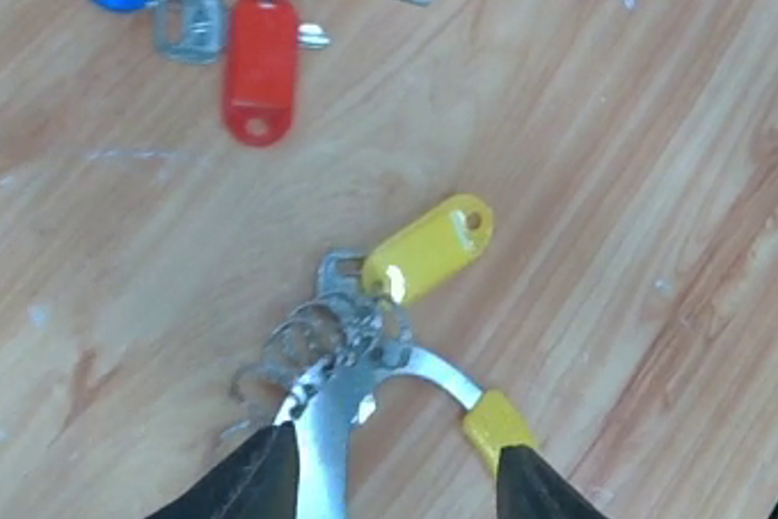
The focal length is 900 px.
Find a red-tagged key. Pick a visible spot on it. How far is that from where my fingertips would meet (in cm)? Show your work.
Where the fingertips would meet: pixel (391, 457), depth ~ 14.9 cm
Red-tagged key: pixel (262, 58), depth ~ 27.3 cm
Ahead = object depth - fingertip depth = 27.3 - 14.9 = 12.4 cm
Right of the fingertips ~ -4.0 cm
Down from the fingertips ~ -10.7 cm
Distance = sqrt(ahead**2 + right**2 + down**2) = sqrt(12.4**2 + (-4.0)**2 + (-10.7)**2) = 16.9 cm
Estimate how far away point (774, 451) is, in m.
0.307
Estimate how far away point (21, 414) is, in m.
0.250
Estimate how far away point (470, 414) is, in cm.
27.9
